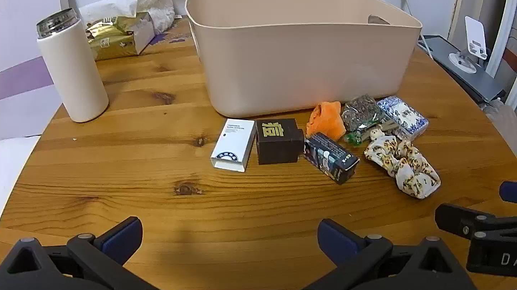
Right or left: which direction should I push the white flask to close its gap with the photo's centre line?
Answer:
right
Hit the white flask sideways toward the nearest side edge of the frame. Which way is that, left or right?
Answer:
left
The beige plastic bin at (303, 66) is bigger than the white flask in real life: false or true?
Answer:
true
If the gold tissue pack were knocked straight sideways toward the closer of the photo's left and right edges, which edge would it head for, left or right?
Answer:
left
